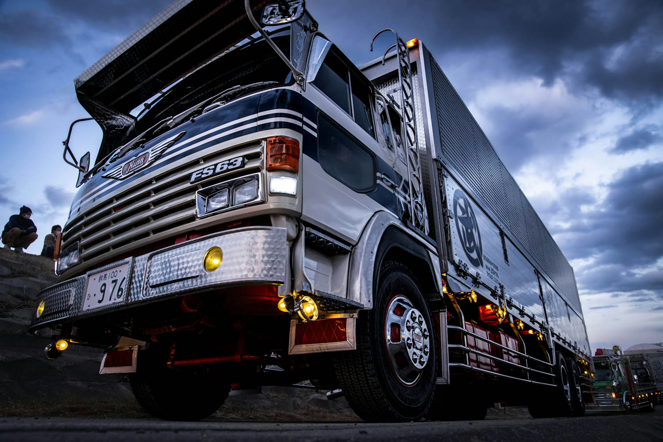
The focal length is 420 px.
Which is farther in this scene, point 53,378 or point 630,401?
point 630,401

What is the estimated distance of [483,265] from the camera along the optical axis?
5227 millimetres

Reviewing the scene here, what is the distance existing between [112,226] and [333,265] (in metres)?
1.55

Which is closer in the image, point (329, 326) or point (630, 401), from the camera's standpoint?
point (329, 326)

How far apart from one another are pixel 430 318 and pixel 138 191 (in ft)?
7.71

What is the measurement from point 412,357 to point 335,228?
41.9 inches

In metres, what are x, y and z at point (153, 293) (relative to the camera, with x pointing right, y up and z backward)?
(-0.97, -0.39, -2.29)

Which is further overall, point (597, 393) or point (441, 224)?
point (597, 393)

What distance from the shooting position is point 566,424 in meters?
2.20

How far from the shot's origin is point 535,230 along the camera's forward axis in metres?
9.45

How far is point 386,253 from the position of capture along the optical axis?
304 centimetres

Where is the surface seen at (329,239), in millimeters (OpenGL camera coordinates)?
(-11, -110, -2568)

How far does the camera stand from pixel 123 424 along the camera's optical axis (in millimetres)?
1341

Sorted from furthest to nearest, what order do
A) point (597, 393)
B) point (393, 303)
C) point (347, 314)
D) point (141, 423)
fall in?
point (597, 393) → point (393, 303) → point (347, 314) → point (141, 423)

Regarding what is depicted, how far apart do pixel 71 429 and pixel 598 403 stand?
14.7m

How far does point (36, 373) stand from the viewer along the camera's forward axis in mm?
4730

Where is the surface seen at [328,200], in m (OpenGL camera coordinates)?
(-0.02, 0.13, -2.65)

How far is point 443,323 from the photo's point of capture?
348 cm

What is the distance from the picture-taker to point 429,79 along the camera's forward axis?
5.18 metres

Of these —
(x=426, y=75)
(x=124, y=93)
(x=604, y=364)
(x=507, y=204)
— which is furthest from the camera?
(x=604, y=364)

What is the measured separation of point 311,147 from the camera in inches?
105

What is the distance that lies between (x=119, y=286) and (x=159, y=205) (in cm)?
54

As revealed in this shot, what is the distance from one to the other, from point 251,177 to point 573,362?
8552 millimetres
